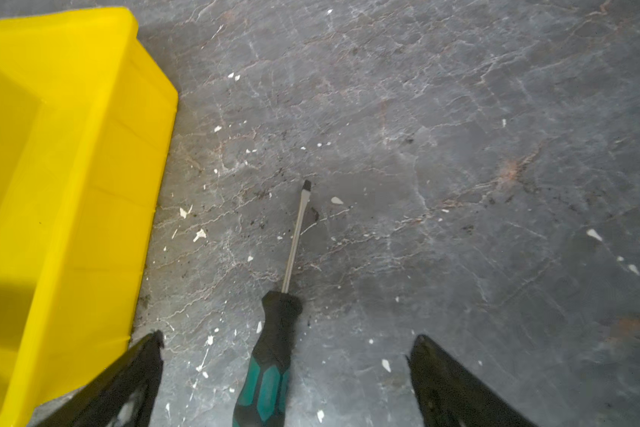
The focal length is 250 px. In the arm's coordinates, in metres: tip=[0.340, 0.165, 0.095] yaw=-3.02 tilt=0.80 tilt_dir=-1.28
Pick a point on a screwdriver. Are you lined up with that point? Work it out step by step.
Screwdriver: pixel (261, 401)
Spot straight below the gripper: (308, 318)
Error right in the picture: about -0.026 m
Error up in the picture: about -0.038 m
Picture right, in the arm's axes = (cos(yaw), sin(yaw)) = (cos(-3.02), sin(-3.02)) = (-0.993, -0.121)
Picture up, in the arm's axes = (-sin(yaw), cos(yaw)) = (0.121, -0.993)
Move = error right * picture right + error up * picture up = -0.026 * (-0.993, -0.121) + (-0.038) * (0.121, -0.993) = (0.021, 0.041) m
Goal = tip + move = (0.340, 0.165) + (0.021, 0.041) = (0.361, 0.206) m
Length of the move = sqrt(0.021^2 + 0.041^2) = 0.046 m
Lined up (within 0.02 m)? 0.046 >= 0.02, so no
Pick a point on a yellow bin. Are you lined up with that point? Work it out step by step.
Yellow bin: pixel (60, 99)
Spot straight below the gripper: (308, 318)
Error right in the picture: about -0.238 m
Error up in the picture: about 0.187 m
Picture right, in the arm's axes = (cos(yaw), sin(yaw)) = (cos(-3.02), sin(-3.02)) = (-0.993, -0.121)
Picture up, in the arm's axes = (-sin(yaw), cos(yaw)) = (0.121, -0.993)
Move = error right * picture right + error up * picture up = -0.238 * (-0.993, -0.121) + 0.187 * (0.121, -0.993) = (0.259, -0.157) m
Goal = tip + move = (0.340, 0.165) + (0.259, -0.157) = (0.599, 0.008) m
Length of the move = sqrt(0.259^2 + (-0.157)^2) = 0.303 m
Lined up (within 0.02 m)? 0.303 >= 0.02, so no
